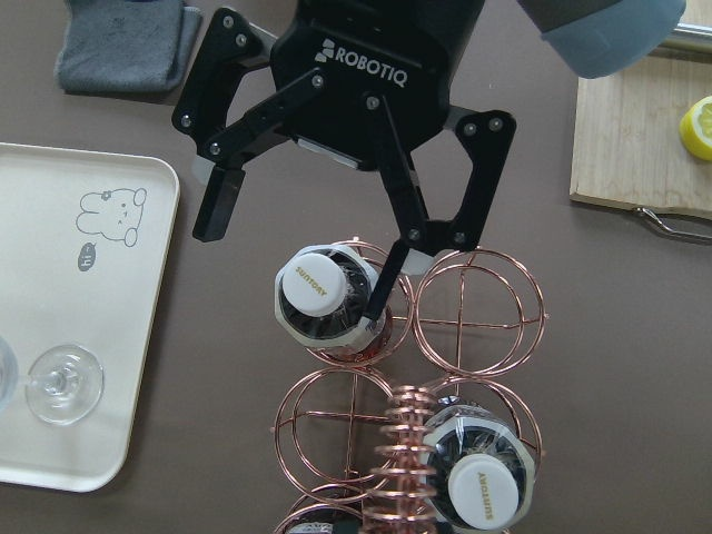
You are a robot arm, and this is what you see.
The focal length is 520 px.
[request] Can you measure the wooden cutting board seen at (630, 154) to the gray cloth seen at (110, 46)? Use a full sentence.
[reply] The wooden cutting board seen at (630, 154) and the gray cloth seen at (110, 46) are 534 mm apart.
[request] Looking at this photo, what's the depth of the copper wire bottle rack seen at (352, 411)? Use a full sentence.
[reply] From the viewpoint of this photo, the copper wire bottle rack seen at (352, 411) is 449 mm away.
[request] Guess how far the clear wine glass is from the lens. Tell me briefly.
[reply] The clear wine glass sits 457 mm from the camera.
